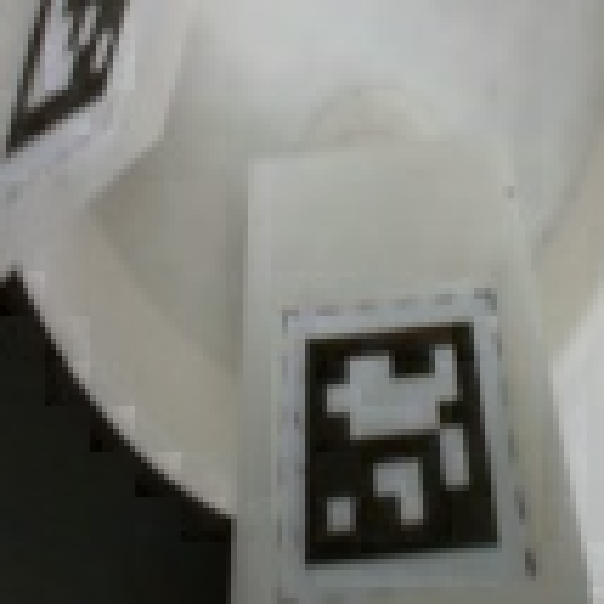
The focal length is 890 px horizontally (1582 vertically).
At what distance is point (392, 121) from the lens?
144 mm

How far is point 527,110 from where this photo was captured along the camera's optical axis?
0.143 m

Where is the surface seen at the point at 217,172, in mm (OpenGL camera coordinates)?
(-14, 12, -151)

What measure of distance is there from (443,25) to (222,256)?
0.043 metres

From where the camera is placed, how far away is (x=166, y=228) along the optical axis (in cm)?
15.2

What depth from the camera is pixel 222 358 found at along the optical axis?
15.5 cm

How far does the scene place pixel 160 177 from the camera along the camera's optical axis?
0.492 ft

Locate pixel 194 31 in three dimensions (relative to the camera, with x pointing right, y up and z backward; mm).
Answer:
(-17, 25, -144)

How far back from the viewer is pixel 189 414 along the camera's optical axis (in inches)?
5.78

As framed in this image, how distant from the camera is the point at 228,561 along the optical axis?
6.85 inches

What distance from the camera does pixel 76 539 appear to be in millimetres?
173

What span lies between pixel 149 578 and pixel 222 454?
0.125ft

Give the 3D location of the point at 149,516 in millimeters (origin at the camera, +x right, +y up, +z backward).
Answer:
(-29, -23, -172)

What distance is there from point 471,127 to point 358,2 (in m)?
0.022

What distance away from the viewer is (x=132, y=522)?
0.172 meters

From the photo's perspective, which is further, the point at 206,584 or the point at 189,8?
the point at 206,584

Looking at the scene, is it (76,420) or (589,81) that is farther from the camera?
(76,420)

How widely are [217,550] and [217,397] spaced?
2.9 cm

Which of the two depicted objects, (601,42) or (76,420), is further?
(76,420)

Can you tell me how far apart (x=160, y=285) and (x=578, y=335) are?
69mm

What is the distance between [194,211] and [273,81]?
0.061 feet
